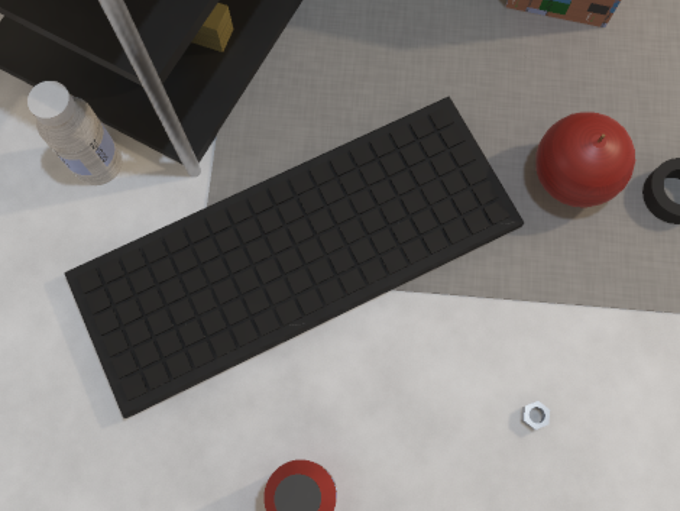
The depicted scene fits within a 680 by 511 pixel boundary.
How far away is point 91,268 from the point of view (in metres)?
0.605

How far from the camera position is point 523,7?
0.682m

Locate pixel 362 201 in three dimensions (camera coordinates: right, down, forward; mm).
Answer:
(18, -44, 617)

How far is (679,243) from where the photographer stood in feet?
2.049

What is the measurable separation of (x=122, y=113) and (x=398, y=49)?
0.252m

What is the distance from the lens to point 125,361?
580 mm

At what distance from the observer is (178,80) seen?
65.7cm

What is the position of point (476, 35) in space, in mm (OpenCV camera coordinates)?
(124, -200, 680)

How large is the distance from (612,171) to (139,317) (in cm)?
38.7

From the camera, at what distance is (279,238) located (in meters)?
0.609

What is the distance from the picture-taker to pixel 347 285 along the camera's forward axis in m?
0.597

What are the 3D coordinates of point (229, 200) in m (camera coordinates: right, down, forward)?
(-0.093, -0.046, 0.621)

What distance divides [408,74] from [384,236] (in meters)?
0.161

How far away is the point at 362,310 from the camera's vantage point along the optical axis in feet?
2.005

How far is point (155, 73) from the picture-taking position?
1.599 ft
